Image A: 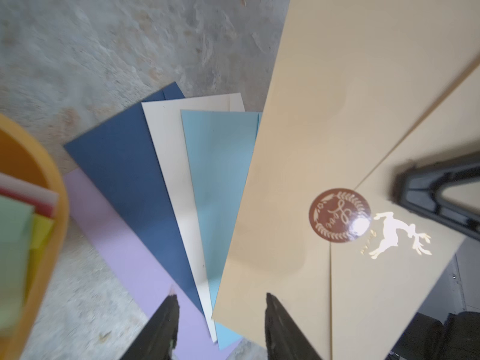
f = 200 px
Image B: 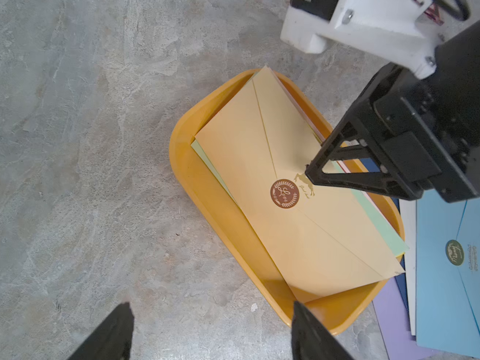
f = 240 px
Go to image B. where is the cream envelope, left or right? right
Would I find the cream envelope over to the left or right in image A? left
